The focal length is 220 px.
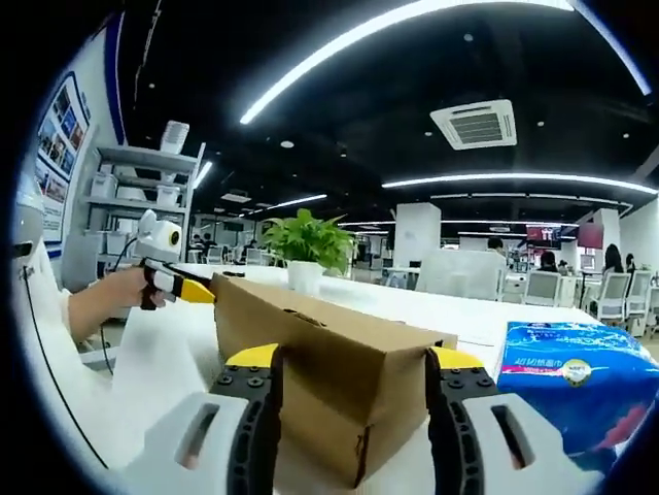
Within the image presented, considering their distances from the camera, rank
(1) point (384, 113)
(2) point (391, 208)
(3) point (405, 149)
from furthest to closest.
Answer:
1. (2) point (391, 208)
2. (3) point (405, 149)
3. (1) point (384, 113)

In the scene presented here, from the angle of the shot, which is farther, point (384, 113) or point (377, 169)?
point (377, 169)

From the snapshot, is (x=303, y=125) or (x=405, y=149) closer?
(x=303, y=125)

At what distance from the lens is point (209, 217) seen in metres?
5.01

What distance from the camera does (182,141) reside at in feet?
5.50

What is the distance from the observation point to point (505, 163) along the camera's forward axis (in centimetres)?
252.4

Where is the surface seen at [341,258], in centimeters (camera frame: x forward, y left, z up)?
(86.6, 2.0, -2.9)

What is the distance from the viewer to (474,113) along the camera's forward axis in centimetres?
165.1

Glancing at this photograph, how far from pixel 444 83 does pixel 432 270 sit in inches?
75.11

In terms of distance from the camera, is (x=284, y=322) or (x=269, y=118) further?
(x=269, y=118)

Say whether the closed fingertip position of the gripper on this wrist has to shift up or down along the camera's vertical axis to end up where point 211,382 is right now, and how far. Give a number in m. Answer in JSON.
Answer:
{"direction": "down", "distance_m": 0.105}

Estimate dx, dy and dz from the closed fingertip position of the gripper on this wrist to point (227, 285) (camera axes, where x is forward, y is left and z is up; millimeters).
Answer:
(84, 143, 18)

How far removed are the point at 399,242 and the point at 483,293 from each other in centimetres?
476.8

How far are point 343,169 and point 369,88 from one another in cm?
211.0

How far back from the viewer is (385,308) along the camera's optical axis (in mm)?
696

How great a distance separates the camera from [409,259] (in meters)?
5.53

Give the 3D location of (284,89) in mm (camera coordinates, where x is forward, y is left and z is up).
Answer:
(1730, 643, 1683)

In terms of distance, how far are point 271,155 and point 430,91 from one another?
285.4 cm

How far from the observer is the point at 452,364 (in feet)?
0.26

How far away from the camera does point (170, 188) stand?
1702 mm

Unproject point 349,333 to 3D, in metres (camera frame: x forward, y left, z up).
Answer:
(0.102, -0.002, -0.041)

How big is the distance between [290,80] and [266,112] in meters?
0.90

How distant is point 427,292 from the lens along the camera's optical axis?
1.11m

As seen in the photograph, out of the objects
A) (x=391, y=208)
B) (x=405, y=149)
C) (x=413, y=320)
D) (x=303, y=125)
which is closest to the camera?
(x=413, y=320)

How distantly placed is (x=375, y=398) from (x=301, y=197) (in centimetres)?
551.7

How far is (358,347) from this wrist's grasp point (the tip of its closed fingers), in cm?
4.0

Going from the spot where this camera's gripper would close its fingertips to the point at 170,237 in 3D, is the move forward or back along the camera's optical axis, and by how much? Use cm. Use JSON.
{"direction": "forward", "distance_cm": 12.2}
